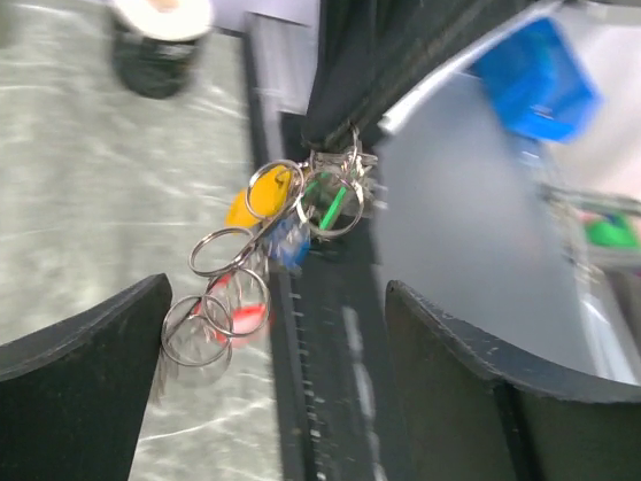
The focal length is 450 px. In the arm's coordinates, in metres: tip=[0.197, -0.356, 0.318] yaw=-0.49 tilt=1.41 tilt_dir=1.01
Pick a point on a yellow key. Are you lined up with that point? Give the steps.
Yellow key: pixel (268, 195)
Going straight down, the gripper lands at: (160, 413)
Gap right in the image ~ -0.003 m
Gap up in the image ~ 0.039 m
Image right, in the arm's axes = (cos(yaw), sin(yaw)) = (cos(-0.49), sin(-0.49)) = (0.882, -0.471)
Image up, in the arm's axes = (-sin(yaw), cos(yaw)) = (0.471, 0.882)
Move = gap right * image right + gap up * image up = -0.003 * (0.882, -0.471) + 0.039 * (0.471, 0.882) = (0.016, 0.036) m
Goal = tip + move = (0.197, -0.356) + (0.016, 0.036) = (0.213, -0.320) m
Length of the move = sqrt(0.016**2 + 0.036**2) = 0.039 m
Lined up (within 0.02 m)? 0.039 >= 0.02, so no
